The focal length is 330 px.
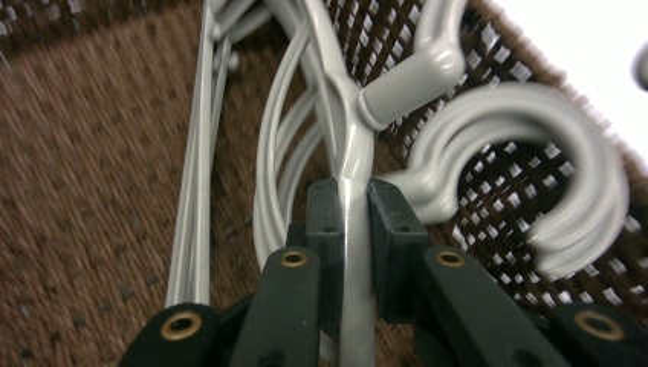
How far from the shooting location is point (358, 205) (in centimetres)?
9.1

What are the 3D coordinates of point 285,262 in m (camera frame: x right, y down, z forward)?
(-0.008, 0.016, 0.070)

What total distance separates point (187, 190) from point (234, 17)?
126mm

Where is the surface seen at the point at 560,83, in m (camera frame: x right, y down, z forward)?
(0.085, -0.036, 0.118)

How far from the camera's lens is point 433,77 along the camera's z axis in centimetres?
8.6

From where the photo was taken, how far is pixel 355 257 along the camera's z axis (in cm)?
9.0

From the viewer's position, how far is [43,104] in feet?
0.640

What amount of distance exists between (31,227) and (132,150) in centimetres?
6.2

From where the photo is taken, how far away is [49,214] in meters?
0.175

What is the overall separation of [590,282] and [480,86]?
0.307 feet

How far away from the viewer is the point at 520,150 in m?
0.149

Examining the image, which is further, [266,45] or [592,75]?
[592,75]

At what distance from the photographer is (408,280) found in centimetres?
7.8

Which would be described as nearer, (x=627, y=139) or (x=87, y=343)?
(x=87, y=343)

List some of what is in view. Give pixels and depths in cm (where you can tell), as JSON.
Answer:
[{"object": "grey hanger", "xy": [352, 138]}, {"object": "hook", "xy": [595, 162], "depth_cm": 8.9}]

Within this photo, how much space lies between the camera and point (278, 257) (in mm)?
71

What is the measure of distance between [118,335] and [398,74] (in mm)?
177

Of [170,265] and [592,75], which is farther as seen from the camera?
[592,75]
